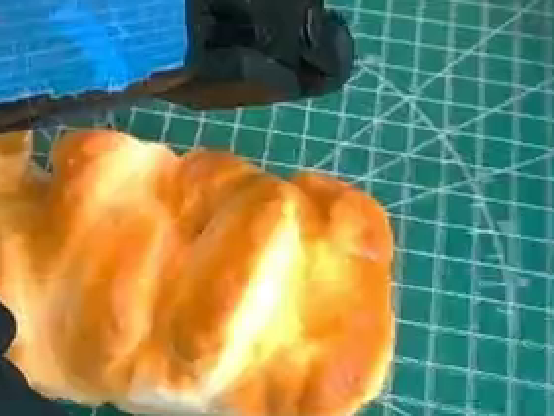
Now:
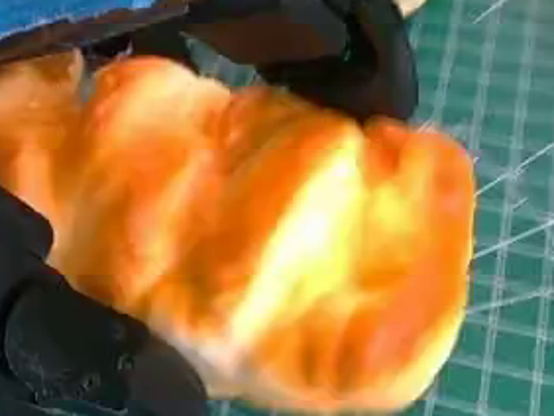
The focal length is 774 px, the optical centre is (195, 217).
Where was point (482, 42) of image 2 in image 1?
out of view
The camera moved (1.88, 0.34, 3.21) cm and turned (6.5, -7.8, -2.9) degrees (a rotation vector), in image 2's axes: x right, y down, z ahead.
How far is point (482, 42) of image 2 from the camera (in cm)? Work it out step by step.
Match in image 1: out of view, so can't triangulate
Depth ≈ 19.7 cm
